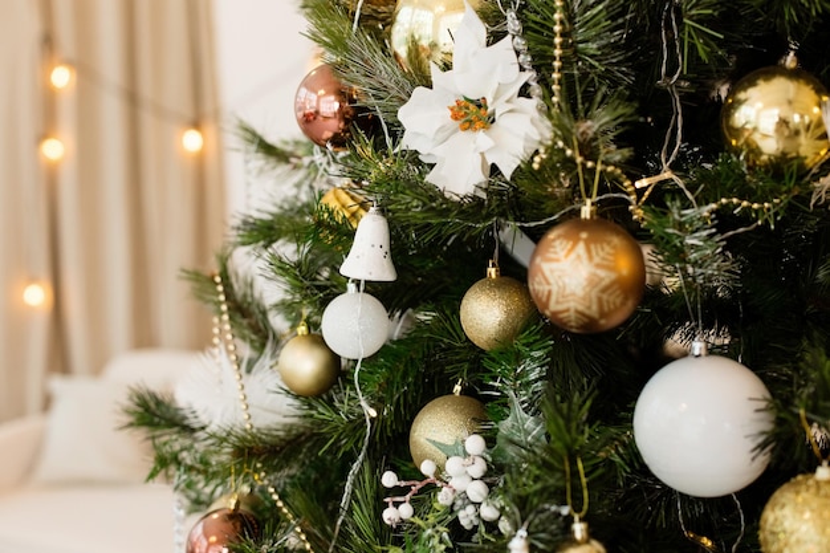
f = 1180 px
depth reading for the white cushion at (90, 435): 399 cm
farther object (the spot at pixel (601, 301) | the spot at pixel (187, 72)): the spot at pixel (187, 72)
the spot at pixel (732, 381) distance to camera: 137 cm
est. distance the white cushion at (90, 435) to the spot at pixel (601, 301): 296 cm
